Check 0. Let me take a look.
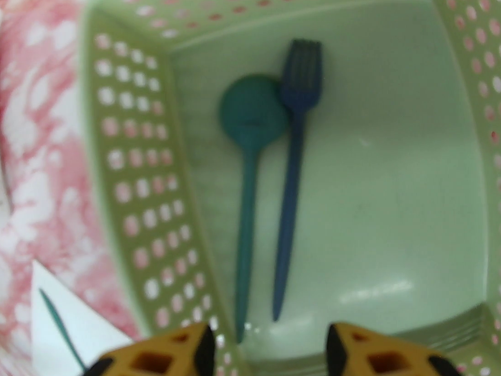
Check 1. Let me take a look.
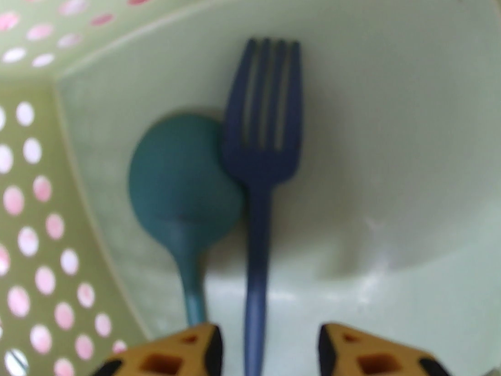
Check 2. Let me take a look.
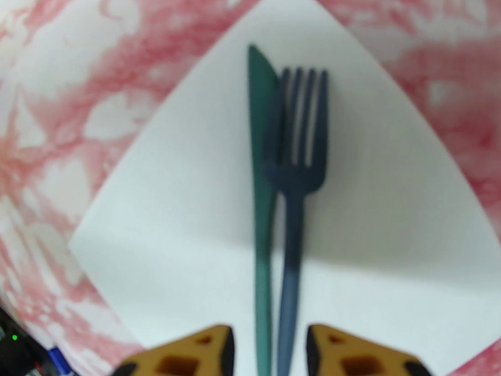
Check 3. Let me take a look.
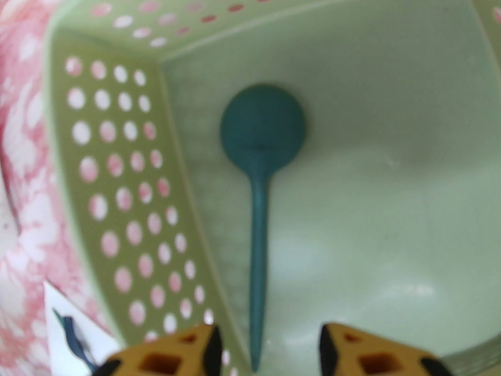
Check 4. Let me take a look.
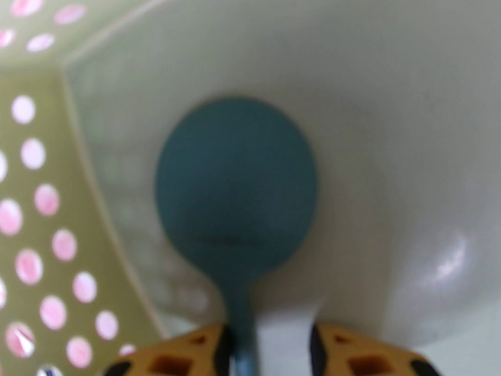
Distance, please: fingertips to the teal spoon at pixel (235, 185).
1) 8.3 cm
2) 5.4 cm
2
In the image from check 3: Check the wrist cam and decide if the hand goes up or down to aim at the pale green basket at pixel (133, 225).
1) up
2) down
1
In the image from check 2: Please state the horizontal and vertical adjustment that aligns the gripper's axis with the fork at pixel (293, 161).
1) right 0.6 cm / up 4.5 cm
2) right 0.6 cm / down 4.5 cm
1
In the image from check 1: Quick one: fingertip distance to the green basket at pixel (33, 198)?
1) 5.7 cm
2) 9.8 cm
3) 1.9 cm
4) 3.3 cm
2
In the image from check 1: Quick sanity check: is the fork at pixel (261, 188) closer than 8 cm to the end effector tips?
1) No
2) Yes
2
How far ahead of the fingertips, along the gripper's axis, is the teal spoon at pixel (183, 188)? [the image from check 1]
2.2 cm
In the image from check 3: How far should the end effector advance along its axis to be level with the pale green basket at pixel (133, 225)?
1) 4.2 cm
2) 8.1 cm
1
